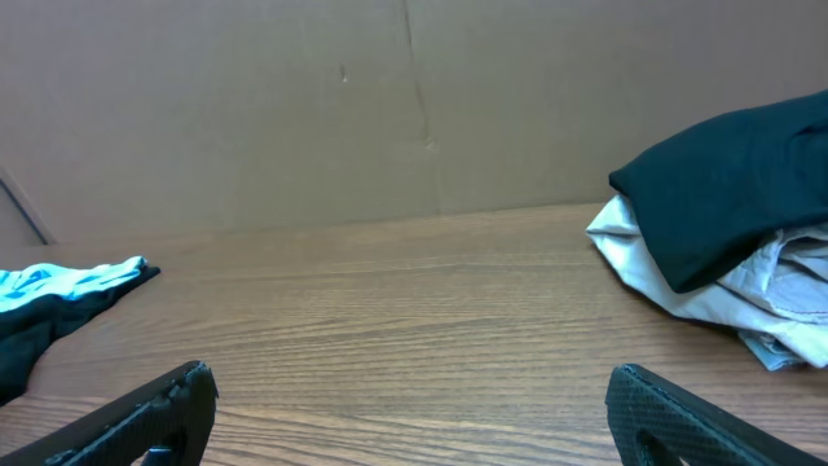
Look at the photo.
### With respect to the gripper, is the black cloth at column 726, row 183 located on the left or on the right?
right

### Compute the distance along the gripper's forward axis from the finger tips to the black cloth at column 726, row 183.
214 millimetres

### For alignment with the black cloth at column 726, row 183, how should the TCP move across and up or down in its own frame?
right 224 millimetres, down 21 millimetres

